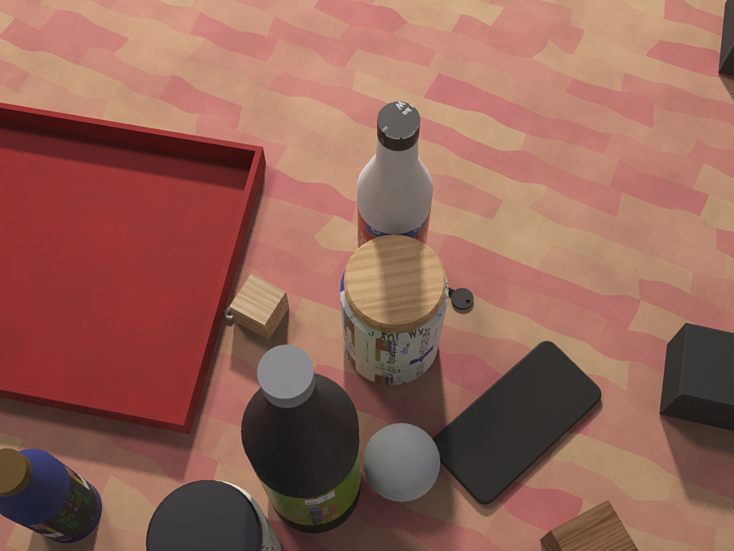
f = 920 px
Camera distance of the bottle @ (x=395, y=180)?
67.7 centimetres

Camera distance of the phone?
77.3 centimetres

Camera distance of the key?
82.5 centimetres

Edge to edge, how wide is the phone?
6.9 centimetres

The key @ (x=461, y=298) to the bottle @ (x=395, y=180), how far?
18.5 centimetres

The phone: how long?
14.6 centimetres

